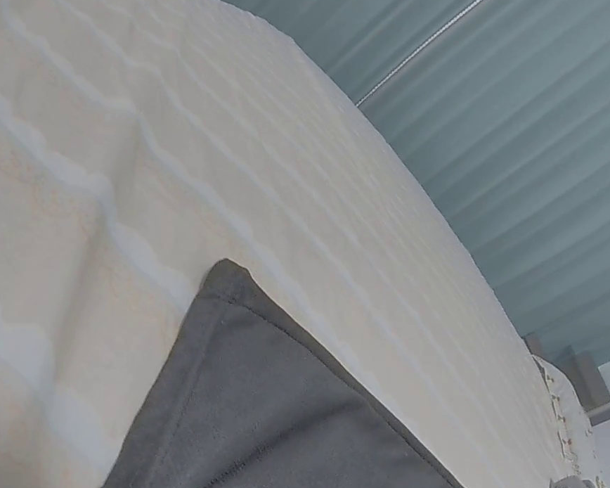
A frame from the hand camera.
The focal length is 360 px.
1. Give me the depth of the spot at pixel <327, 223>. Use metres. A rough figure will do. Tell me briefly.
Somewhere near 0.36 meters.
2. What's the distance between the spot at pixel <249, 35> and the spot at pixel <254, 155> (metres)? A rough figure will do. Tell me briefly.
Approximately 0.52 meters.
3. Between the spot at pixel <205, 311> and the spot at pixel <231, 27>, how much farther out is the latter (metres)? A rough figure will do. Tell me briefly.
The spot at pixel <231, 27> is 0.49 meters farther back.
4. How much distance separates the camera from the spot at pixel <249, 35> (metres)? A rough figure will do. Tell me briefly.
Maybe 0.71 meters.
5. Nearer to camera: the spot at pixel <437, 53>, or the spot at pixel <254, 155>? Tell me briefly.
The spot at pixel <254, 155>, it seems.
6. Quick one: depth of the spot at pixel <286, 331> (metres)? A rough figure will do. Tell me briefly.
Looks like 0.19 meters.
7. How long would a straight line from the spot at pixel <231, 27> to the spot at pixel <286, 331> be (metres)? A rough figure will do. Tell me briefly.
0.66 meters or so.
